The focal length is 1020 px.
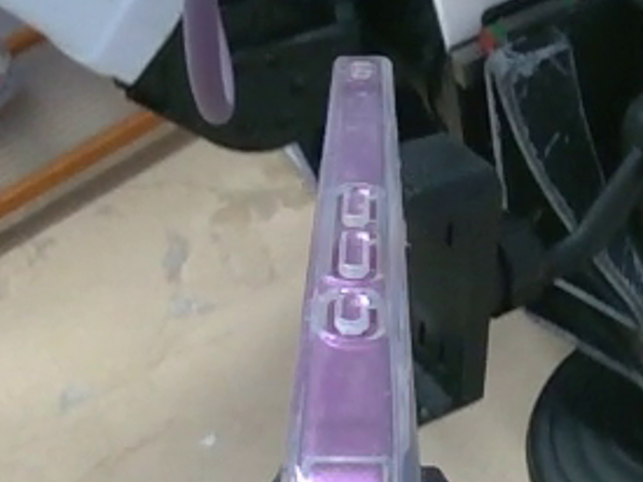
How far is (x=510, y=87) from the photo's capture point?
0.904 feet

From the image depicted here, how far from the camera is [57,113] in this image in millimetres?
656

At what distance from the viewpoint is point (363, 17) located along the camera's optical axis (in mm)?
354

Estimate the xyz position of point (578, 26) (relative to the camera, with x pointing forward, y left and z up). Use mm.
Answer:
(285, -71, 58)

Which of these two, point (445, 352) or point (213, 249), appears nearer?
point (445, 352)

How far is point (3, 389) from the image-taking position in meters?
0.505

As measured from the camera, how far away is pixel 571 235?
0.279 metres

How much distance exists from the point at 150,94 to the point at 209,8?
0.184ft

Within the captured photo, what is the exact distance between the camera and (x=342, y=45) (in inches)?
13.79

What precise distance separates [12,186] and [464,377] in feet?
1.287

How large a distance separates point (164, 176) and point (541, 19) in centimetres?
34.0

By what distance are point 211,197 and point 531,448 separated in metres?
0.257

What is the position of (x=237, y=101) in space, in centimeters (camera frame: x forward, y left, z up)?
(35.4, 2.8, 4.6)

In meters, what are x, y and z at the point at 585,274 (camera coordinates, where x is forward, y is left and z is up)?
(0.301, -0.079, -0.010)

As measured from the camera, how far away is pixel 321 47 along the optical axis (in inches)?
13.74

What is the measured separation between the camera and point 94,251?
560 mm

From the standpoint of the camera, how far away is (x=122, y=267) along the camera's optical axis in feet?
1.773

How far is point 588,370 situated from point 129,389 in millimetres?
216

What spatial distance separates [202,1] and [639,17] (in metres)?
0.124
